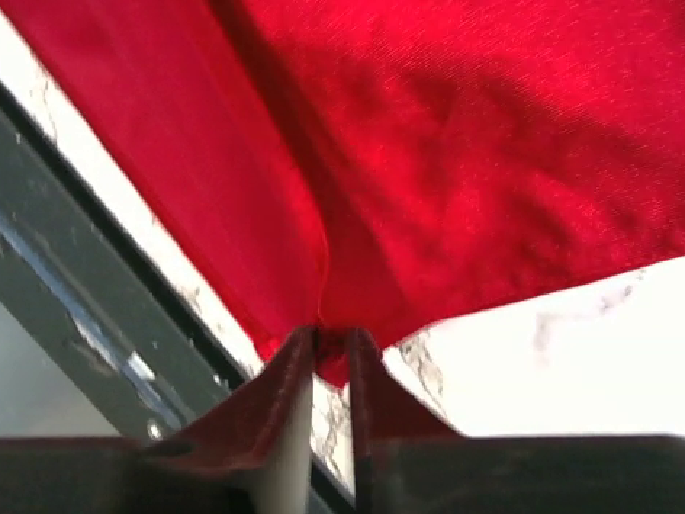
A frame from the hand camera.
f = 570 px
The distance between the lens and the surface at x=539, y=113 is 135 mm.
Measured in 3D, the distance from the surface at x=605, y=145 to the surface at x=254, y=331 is 152 mm.
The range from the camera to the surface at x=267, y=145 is 179 mm.
